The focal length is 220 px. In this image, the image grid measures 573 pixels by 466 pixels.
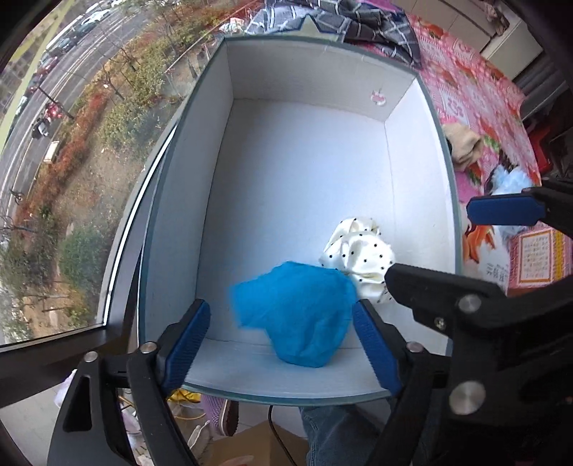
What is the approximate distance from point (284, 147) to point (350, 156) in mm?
73

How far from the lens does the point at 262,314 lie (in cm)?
14.6

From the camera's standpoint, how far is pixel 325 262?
17.3 centimetres

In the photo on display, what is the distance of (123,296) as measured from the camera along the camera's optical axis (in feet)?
1.799

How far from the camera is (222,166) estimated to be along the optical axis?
0.705 ft

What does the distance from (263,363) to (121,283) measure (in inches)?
24.79

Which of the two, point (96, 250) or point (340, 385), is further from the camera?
point (96, 250)

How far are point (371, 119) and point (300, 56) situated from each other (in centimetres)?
12.1

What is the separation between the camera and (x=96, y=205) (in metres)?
0.694

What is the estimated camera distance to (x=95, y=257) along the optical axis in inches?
25.91

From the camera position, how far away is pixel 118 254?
1.849ft

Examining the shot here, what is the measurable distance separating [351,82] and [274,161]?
0.414 ft

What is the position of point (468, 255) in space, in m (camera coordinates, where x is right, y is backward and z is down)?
(0.176, -0.151, 0.010)

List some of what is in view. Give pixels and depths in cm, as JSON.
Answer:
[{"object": "cream dotted cloth", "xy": [362, 255], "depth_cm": 15.4}, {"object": "white box", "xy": [308, 158], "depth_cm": 21.9}]

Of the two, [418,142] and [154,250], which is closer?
[154,250]

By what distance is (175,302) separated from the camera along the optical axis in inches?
5.92

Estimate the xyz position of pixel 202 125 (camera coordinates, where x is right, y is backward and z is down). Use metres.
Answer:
(-0.067, -0.160, -0.102)

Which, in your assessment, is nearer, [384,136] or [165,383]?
[165,383]
